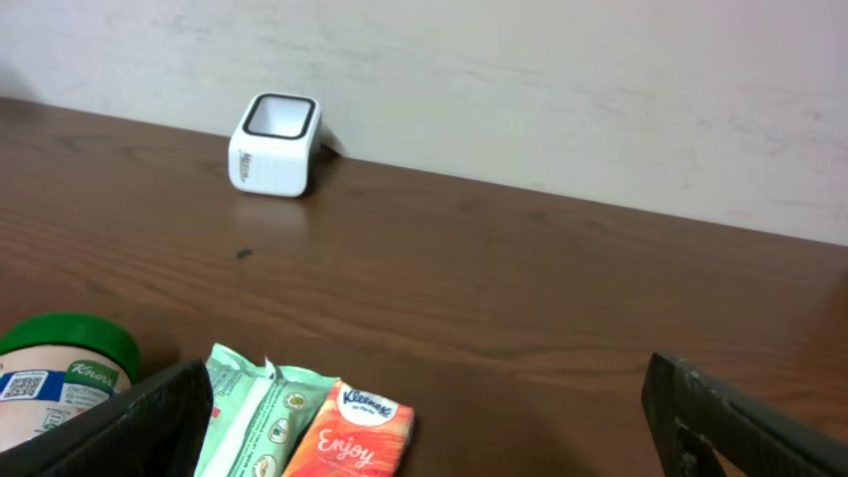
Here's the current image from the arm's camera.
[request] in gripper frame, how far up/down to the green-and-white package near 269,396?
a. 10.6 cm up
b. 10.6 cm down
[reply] b. 10.6 cm down
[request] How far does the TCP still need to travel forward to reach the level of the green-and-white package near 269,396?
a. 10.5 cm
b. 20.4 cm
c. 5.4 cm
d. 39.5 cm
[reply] a. 10.5 cm
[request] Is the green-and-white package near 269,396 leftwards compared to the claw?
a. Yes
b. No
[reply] a. Yes
